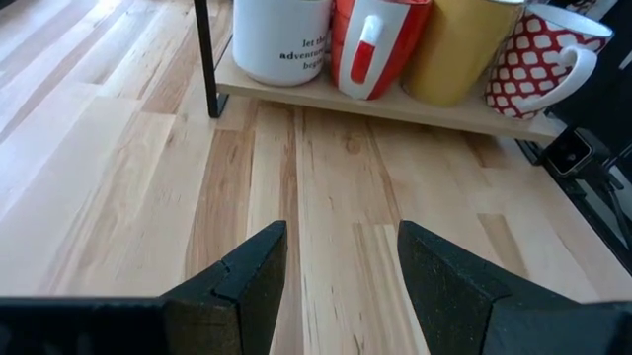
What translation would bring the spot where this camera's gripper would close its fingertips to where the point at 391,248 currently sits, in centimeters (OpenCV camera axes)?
(5.4, 4.1, 17.0)

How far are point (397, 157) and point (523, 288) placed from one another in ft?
1.02

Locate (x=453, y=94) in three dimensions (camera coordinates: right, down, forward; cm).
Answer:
(15.1, -9.6, 35.3)

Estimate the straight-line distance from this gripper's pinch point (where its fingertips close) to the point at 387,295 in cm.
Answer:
16.2

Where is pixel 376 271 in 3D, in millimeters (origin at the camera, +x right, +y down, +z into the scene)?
(48, 75, 261)

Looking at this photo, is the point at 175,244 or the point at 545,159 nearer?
the point at 175,244

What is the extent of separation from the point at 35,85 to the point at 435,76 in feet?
1.43

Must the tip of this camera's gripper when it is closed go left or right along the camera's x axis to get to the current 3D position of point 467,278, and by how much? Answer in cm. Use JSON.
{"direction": "right", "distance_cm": 2.2}

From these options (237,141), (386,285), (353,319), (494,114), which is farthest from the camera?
(494,114)

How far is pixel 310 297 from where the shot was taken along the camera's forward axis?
0.777ft

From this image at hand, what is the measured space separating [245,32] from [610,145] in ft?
1.42

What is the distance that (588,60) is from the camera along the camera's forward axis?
0.29 m

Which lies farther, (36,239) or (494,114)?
(494,114)

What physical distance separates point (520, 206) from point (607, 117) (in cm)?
15.1

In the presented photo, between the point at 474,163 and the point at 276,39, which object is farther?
the point at 474,163

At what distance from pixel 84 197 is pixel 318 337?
8.63 inches

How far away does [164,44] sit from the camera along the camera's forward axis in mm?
455

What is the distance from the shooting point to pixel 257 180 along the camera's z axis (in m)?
0.31

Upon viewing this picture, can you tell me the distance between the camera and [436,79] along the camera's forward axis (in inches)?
13.46

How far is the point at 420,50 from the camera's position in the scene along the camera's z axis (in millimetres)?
336

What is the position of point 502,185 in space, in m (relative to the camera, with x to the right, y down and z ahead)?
(0.210, 0.006, 0.363)

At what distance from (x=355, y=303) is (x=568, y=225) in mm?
260

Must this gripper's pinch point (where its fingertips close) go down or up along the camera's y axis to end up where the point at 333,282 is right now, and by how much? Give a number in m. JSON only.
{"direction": "down", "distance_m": 0.060}

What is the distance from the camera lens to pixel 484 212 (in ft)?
1.08

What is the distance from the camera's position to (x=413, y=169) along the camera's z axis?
35.6 centimetres

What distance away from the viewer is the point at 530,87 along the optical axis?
0.34 meters

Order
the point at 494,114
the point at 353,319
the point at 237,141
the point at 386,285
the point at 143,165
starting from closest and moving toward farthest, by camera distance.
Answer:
1. the point at 353,319
2. the point at 386,285
3. the point at 143,165
4. the point at 237,141
5. the point at 494,114
